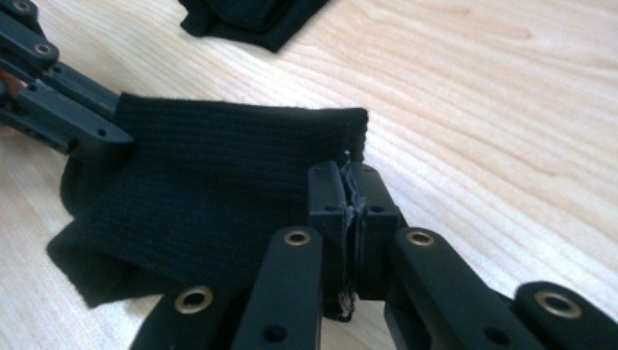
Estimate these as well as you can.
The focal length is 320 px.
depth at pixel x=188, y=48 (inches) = 8.4
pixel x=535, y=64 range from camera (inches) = 7.4
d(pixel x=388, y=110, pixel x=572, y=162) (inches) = 3.6
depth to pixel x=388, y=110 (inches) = 7.0
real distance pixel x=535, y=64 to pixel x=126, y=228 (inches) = 9.0
